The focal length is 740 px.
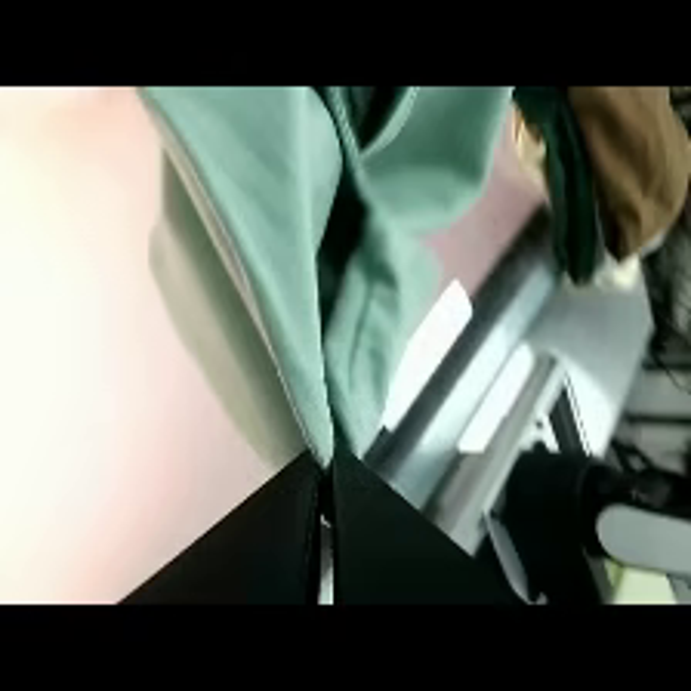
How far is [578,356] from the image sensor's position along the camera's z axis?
2.999ft

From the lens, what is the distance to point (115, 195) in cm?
40.5

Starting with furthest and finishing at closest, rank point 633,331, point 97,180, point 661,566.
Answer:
1. point 633,331
2. point 661,566
3. point 97,180

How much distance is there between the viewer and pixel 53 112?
0.376 meters

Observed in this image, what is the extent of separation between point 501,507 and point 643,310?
552 mm

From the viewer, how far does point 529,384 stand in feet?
2.641

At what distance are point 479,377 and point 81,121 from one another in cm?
45.4

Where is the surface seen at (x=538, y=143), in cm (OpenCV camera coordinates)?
(21.4, -21.2, 73.3)

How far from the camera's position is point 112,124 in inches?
15.85

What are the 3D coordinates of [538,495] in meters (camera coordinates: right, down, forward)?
(0.203, 0.129, 0.694)

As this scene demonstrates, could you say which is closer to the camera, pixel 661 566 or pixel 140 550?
pixel 140 550

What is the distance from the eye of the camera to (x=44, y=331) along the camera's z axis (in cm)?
37.6

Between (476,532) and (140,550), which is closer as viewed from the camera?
(140,550)

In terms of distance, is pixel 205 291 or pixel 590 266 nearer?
pixel 205 291

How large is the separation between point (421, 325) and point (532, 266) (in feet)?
0.733

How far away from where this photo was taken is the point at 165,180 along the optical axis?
430 millimetres

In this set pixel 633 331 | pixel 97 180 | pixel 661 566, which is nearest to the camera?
pixel 97 180

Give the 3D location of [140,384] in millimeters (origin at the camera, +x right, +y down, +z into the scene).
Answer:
(-103, 15, 421)

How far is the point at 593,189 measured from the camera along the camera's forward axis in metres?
0.781

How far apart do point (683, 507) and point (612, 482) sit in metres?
0.060

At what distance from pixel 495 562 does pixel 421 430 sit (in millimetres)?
163

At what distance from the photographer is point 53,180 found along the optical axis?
37.7 cm

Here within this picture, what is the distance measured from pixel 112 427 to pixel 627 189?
1.982 ft
